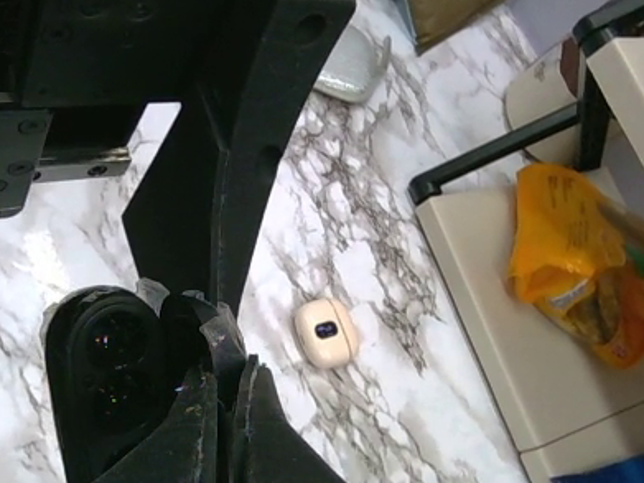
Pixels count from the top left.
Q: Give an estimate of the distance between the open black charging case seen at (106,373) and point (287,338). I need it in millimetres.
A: Just about 369 mm.
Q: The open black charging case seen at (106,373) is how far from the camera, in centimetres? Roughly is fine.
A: Estimated at 14 cm.
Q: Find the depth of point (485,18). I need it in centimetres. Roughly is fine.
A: Around 79 cm.
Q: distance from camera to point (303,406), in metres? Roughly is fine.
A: I'd say 0.48 m.
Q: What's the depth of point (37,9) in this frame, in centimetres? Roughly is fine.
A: Roughly 12 cm.
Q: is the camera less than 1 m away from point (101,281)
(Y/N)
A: Y
